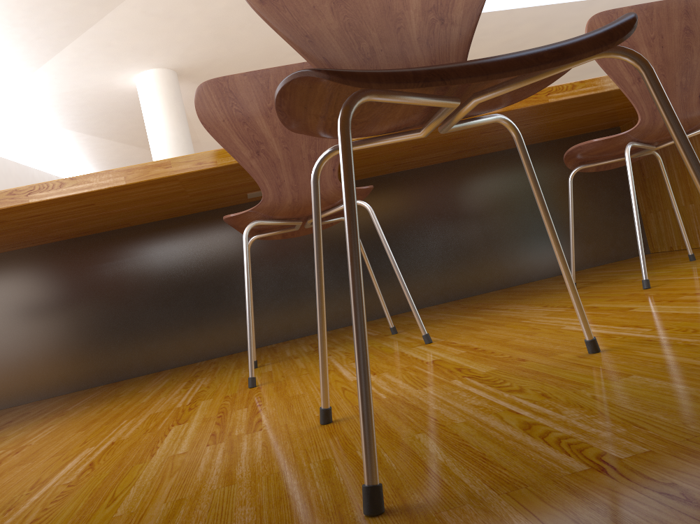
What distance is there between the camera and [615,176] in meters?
2.63

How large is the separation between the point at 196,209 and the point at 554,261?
1.45 metres

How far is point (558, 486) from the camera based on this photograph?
0.47 metres

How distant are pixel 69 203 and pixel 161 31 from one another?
447 centimetres

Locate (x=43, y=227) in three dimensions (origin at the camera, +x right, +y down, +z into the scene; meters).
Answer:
(-0.97, -0.11, 1.96)

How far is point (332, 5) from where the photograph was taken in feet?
2.87

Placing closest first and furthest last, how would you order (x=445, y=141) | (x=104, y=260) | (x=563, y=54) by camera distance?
(x=563, y=54), (x=445, y=141), (x=104, y=260)

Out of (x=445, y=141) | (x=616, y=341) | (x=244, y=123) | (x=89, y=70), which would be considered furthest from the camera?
(x=89, y=70)

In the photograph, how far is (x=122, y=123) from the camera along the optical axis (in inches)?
299

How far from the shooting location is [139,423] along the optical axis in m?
1.22

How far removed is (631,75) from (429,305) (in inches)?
47.0

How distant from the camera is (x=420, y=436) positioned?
2.27 ft

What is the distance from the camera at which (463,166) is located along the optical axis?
2534 mm

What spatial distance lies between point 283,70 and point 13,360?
1.58m

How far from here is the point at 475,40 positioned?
7.37 meters

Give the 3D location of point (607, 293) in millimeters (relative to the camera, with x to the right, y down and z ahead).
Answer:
(666, 80, 1605)

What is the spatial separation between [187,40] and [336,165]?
5050 mm

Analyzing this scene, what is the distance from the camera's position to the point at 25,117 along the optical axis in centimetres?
668

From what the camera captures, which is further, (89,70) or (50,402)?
(89,70)

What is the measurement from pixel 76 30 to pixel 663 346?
5.58 m

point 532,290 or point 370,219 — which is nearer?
point 532,290

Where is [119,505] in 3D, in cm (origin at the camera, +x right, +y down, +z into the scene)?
(-26, 27, 69)

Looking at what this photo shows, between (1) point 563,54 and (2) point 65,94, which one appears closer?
(1) point 563,54
